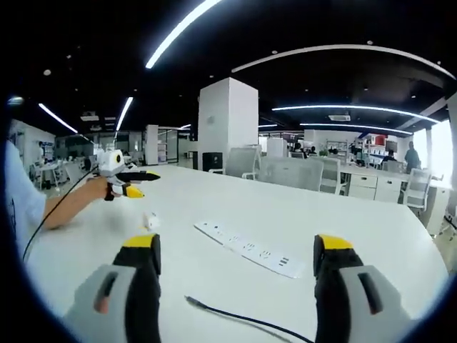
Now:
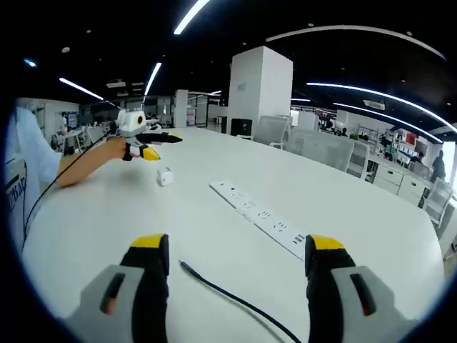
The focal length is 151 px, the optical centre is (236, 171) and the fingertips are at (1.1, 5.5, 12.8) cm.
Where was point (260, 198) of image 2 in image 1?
[242, 231]
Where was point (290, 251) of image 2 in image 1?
[279, 273]
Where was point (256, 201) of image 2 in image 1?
[240, 235]
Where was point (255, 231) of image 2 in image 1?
[244, 262]
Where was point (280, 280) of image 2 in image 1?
[277, 298]
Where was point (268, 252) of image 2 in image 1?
[259, 277]
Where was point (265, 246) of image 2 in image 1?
[255, 273]
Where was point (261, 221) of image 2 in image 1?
[248, 253]
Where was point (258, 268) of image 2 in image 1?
[254, 291]
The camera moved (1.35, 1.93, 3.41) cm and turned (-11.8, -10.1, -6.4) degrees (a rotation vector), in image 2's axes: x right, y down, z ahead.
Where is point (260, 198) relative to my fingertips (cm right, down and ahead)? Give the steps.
Same point in image 1: (242, 231)
Lens distortion: small
Without the rotation = (242, 231) rotated by (11.8, 10.1, 6.4) degrees = (263, 200)
Parallax in x = 263 - 260 = 3 px, too small to triangulate
Depth: about 35.5 cm
Right of the camera = (x - centre x) * depth / focal length = (260 - 236) * 35.5 / 151 = 5.6 cm
Down from the camera = (y - centre y) * depth / focal length = (198 - 171) * 35.5 / 151 = 6.3 cm
From the fingertips = (right, down, depth) - fingertips = (5.6, 6.3, 35.5) - (1.1, 5.5, 12.8) = (4.5, 0.8, 22.7) cm
Is that point where the fingertips would close? no
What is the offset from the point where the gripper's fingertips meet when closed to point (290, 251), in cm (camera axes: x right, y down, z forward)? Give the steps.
Same point in image 1: (279, 273)
Lens distortion: too large to triangulate
Depth: about 20.5 cm
Right of the camera: about 8.5 cm
Down from the camera: about 12.6 cm
From the fingertips = (right, down, depth) - fingertips = (8.5, 12.6, 20.5) - (1.1, 5.5, 12.8) = (7.4, 7.1, 7.7) cm
Is that point where the fingertips would close? no
